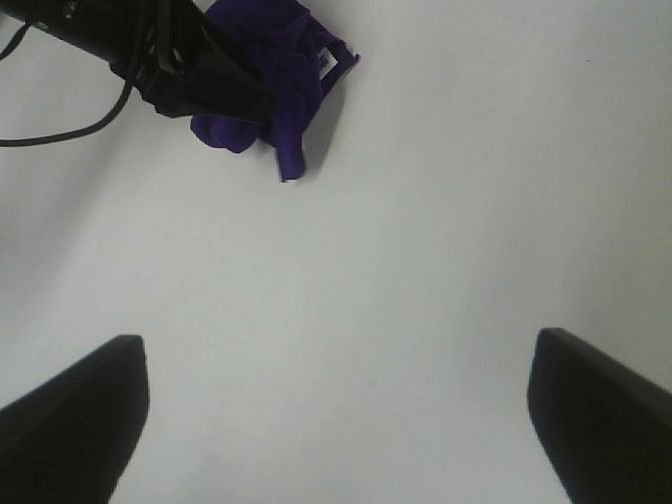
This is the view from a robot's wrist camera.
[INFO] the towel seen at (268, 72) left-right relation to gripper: left
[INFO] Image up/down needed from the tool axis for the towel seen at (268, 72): up
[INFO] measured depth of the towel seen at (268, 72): 16.6 inches
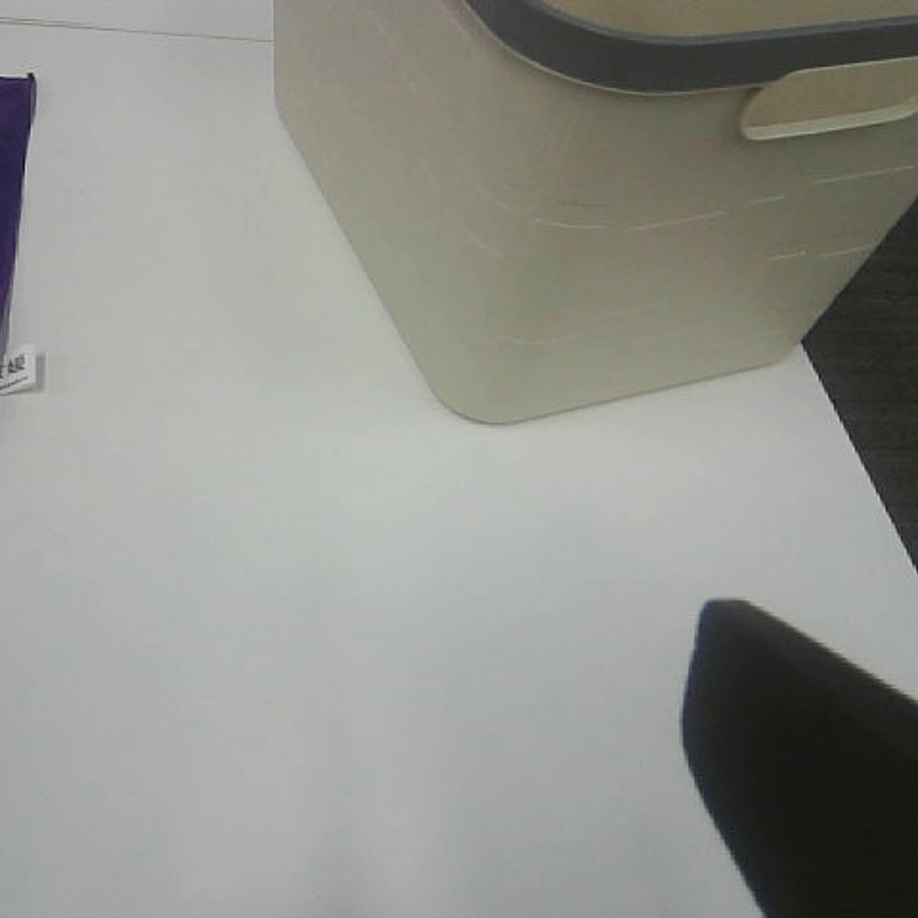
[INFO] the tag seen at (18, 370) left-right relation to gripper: left
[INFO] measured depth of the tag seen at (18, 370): 18.0 inches
